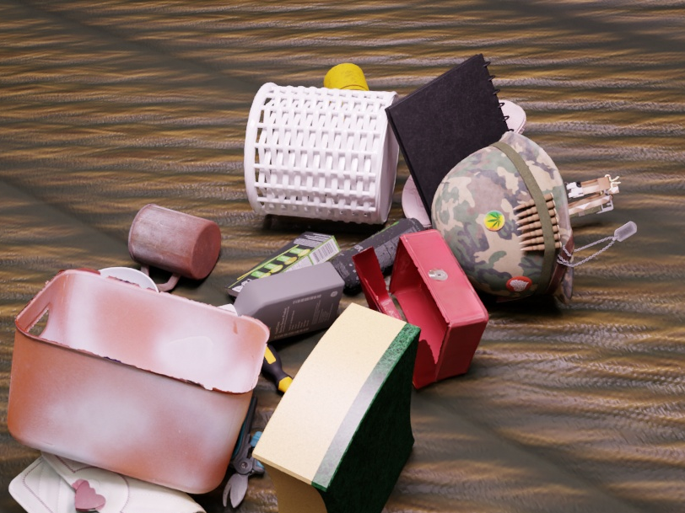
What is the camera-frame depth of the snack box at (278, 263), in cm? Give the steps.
Edges: (226, 290), (339, 245)
Actual size across the view ≈ 16.8 cm
Size in the image = √((339 − 226)² + (290 − 245)²) = 122 px
Focal length ≈ 770 px
Distance = focal length × actual size ÷ size in the image = 770 × 16.8 ÷ 122 = 106.0 cm
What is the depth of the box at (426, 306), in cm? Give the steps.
Edges: (368, 247), (443, 380)
Actual size across the view ≈ 18.9 cm
Size in the image = √((443 − 368)² + (380 − 247)²) = 153 px
Distance = focal length × actual size ÷ size in the image = 770 × 18.9 ÷ 153 = 95.1 cm
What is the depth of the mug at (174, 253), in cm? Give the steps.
Edges: (127, 245), (221, 245)
Actual size across the view ≈ 13.5 cm
Size in the image = 221 − 127 = 94 px
Distance = focal length × actual size ÷ size in the image = 770 × 13.5 ÷ 94 = 110.6 cm
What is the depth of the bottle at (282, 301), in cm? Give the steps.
Edges: (234, 309), (344, 283)
Actual size across the view ≈ 14.5 cm
Size in the image = √((344 − 234)² + (309 − 283)²) = 113 px
Distance = focal length × actual size ÷ size in the image = 770 × 14.5 ÷ 113 = 98.8 cm
